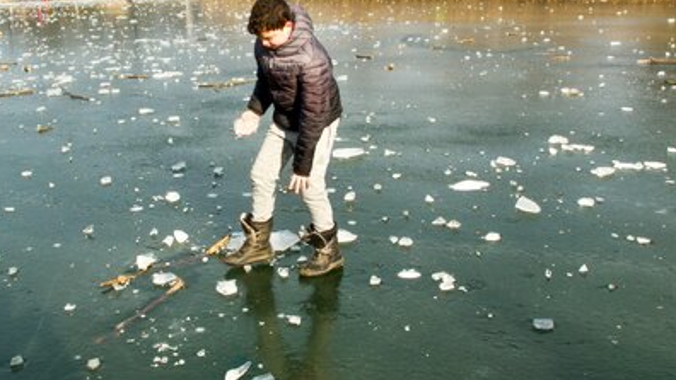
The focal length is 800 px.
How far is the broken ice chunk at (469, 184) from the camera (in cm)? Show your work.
Edges: (449, 185), (489, 185)
Physical size ≈ 27.6 cm
Apparent size = 489 − 449 = 40 px
Distance from the camera = focal length × physical size / apparent size = 800 × 27.6 / 40 = 552.0 cm
